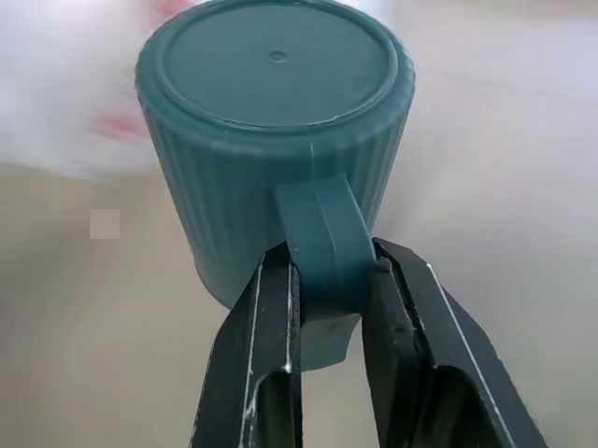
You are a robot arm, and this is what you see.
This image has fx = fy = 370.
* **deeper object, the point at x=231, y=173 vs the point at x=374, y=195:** the point at x=374, y=195
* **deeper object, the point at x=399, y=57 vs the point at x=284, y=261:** the point at x=399, y=57
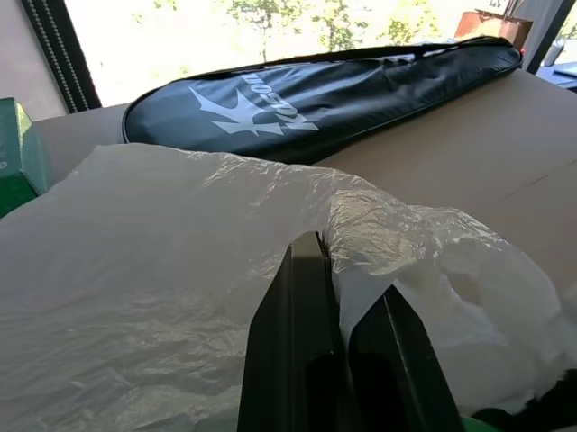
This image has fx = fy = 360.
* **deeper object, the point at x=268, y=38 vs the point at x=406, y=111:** the point at x=268, y=38
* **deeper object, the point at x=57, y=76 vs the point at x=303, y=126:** the point at x=57, y=76
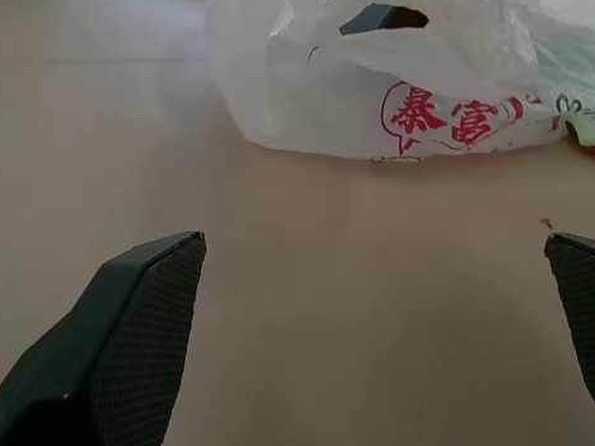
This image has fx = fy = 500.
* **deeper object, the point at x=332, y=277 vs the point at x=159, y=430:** the point at x=332, y=277
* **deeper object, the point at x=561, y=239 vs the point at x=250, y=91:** the point at x=250, y=91
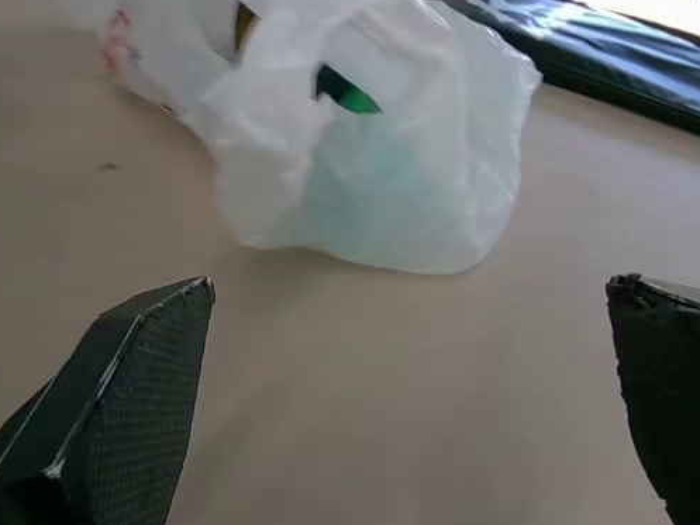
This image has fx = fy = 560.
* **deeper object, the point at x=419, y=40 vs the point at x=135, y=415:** the point at x=419, y=40
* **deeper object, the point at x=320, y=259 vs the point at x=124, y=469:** the point at x=320, y=259
